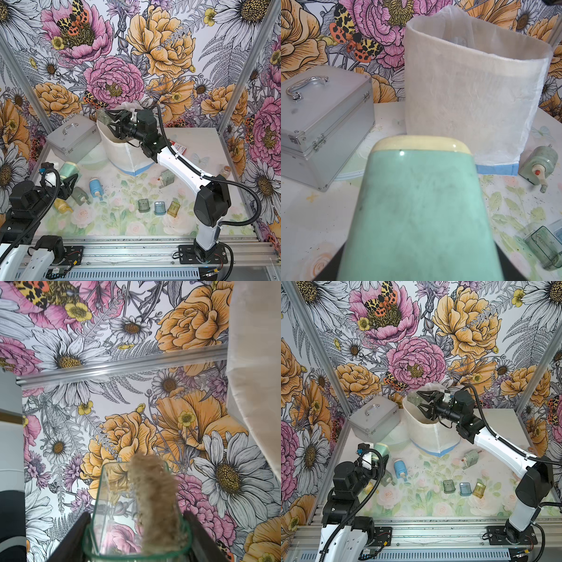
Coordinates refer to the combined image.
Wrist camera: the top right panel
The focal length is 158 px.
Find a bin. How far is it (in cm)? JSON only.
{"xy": [468, 97], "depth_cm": 24.7}
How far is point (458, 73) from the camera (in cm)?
23.5
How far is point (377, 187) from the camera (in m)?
0.06
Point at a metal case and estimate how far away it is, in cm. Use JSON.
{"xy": [298, 117], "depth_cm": 28.8}
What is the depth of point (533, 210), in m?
0.39
